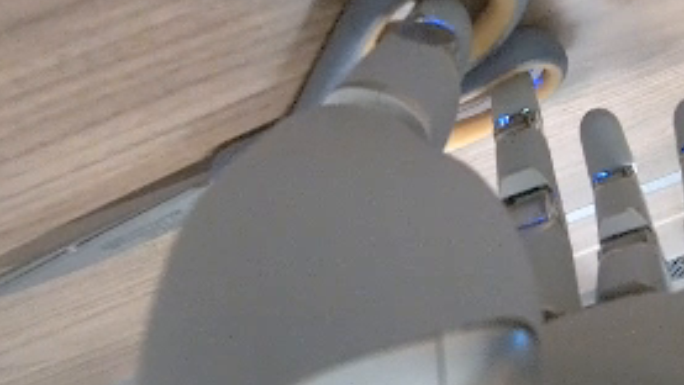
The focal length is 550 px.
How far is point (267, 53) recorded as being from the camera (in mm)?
154

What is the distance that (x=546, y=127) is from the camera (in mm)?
219

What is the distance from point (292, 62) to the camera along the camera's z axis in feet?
0.520

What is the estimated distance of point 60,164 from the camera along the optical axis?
18.0cm

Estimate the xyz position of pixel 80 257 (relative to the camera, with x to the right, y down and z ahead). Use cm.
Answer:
(-8.7, 2.0, 22.0)

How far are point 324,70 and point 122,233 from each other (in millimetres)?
97

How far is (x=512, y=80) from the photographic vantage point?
0.509ft

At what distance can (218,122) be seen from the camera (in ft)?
0.576

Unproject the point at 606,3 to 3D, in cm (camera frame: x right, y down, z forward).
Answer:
(8.3, -5.5, 15.7)

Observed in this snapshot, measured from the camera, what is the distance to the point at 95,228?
0.213 m

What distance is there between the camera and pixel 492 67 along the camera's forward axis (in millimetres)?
156

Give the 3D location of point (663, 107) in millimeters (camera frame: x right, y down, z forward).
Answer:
(148, -36, 226)

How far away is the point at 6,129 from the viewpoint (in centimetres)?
16.3

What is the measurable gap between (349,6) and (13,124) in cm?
8.9
